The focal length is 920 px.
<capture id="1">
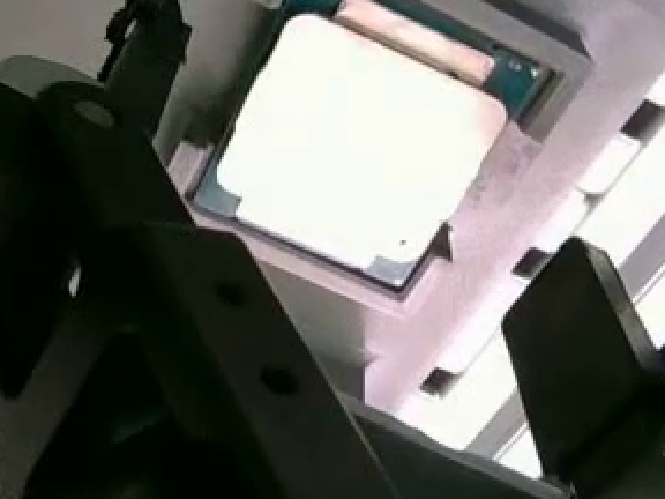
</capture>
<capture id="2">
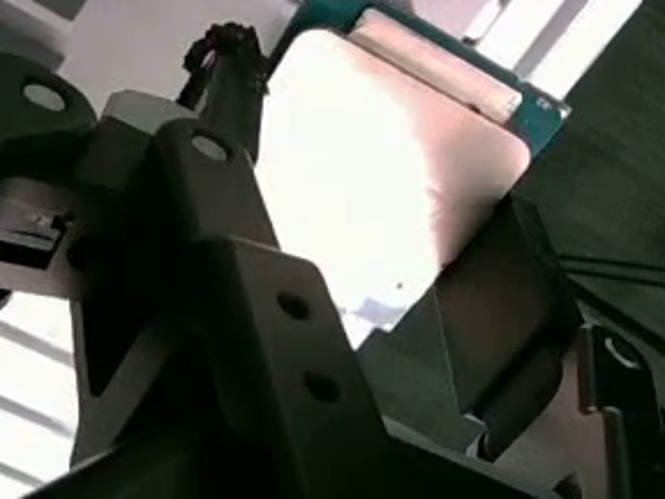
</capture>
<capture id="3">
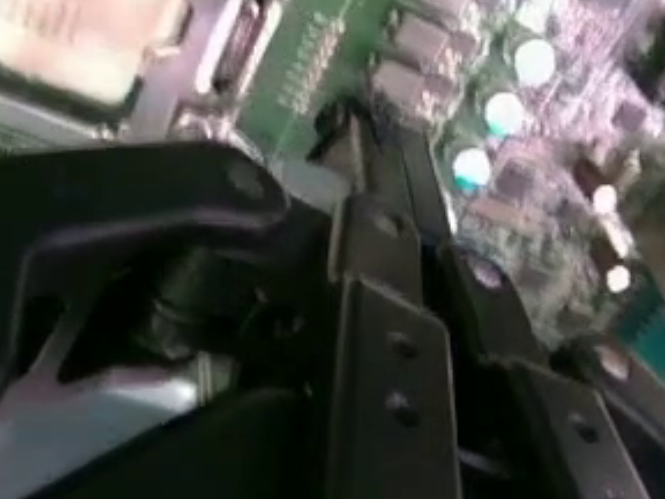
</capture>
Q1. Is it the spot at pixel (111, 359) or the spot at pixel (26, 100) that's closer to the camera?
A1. spot at pixel (111, 359)

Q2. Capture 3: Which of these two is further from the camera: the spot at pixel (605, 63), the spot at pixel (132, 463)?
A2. spot at pixel (605, 63)

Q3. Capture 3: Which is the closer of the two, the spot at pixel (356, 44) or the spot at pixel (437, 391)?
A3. spot at pixel (437, 391)

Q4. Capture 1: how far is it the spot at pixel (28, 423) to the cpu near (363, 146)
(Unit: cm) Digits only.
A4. 8.3

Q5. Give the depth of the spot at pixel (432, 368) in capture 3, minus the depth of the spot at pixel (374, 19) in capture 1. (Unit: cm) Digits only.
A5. -5.7

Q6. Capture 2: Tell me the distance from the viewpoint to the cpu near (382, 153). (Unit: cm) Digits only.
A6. 14.6

